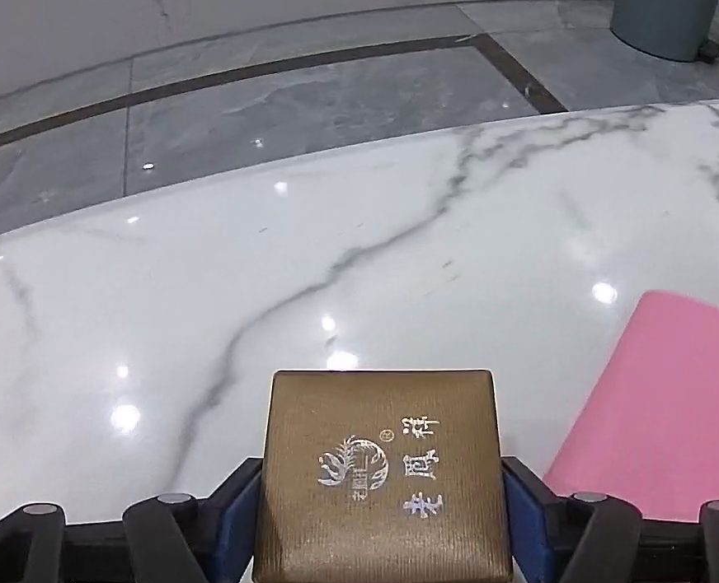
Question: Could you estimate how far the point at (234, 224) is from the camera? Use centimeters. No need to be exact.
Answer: The point at (234, 224) sits about 26 cm away.

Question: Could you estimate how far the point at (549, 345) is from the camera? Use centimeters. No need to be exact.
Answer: The point at (549, 345) sits about 21 cm away.

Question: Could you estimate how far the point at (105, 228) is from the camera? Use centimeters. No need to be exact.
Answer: The point at (105, 228) sits about 27 cm away.

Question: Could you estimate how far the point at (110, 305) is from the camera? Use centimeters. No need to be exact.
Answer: The point at (110, 305) sits about 23 cm away.

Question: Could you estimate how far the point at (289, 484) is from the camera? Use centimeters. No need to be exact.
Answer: The point at (289, 484) sits about 13 cm away.

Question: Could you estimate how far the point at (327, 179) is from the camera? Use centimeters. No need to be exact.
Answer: The point at (327, 179) sits about 28 cm away.

